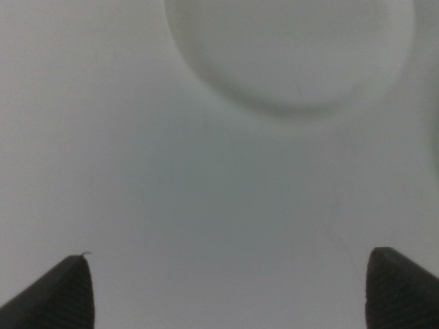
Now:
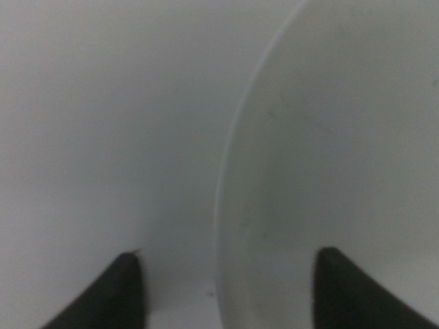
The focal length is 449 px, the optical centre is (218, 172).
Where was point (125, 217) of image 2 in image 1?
[129, 12]
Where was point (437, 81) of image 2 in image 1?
out of view
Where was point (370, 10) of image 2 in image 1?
out of view
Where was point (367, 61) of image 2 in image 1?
out of view
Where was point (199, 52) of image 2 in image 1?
out of view
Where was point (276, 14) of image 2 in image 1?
out of view
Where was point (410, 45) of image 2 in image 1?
out of view
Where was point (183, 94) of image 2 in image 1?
out of view
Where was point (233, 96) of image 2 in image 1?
out of view
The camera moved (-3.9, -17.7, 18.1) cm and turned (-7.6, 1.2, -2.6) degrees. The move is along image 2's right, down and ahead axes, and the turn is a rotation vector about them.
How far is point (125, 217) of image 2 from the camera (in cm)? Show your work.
In image 1: (129, 12)
Lens distortion: small
Without the rotation = (129, 12) rotated by (7.6, -1.2, 2.6) degrees = (123, -64)
Parallax in y = -64 − 217 = -281 px
Pixels from centre = -64 − 172 = -236 px
Depth = (focal length × move down − pixels from centre × move ahead) / parallax = (449 × (-17.7) − (-236) × 18.1) / (-281) = (-7947.3 − (-4271.6)) / (-281) = -3675.7 / (-281) = 13.1 cm
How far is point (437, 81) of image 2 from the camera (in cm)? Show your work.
In image 1: out of view, so can't triangulate
Estimated depth ≈ 14.8 cm
